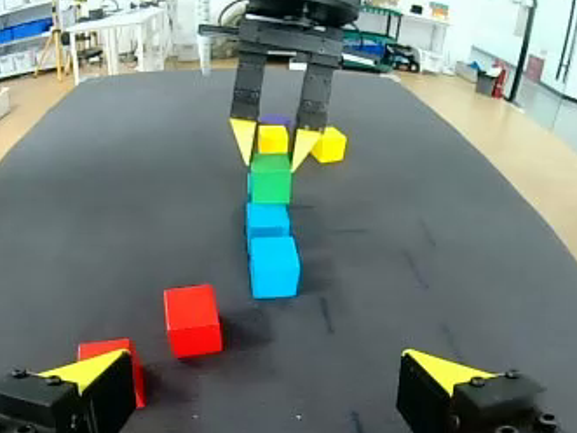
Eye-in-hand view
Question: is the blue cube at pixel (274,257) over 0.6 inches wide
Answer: yes

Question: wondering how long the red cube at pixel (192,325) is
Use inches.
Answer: approximately 1.6 inches

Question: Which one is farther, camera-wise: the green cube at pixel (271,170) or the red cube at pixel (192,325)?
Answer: the green cube

